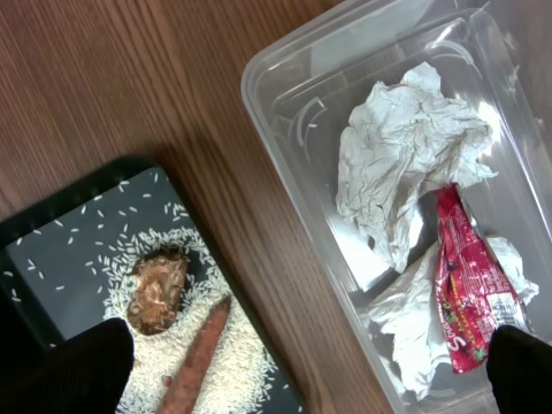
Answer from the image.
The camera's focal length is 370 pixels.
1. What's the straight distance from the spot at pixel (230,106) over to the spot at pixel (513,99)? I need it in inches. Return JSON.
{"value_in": 9}
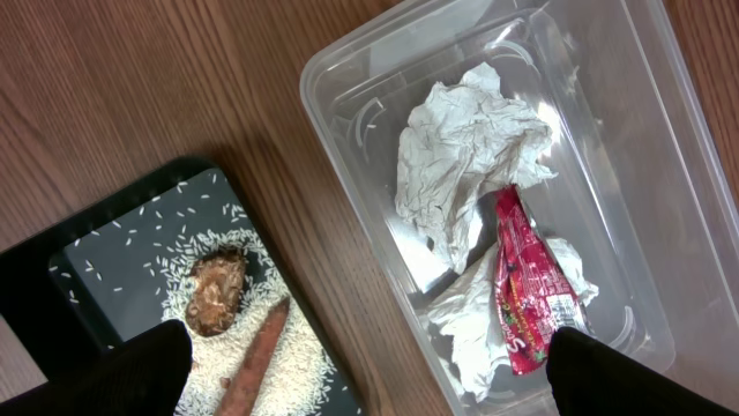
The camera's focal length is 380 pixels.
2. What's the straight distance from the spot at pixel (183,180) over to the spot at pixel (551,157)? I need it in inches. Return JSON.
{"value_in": 12}
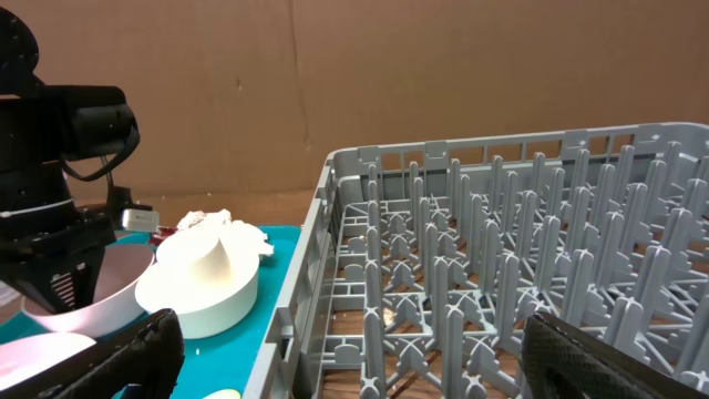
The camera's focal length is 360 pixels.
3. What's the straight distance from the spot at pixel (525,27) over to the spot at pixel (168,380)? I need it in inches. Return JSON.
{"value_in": 23}
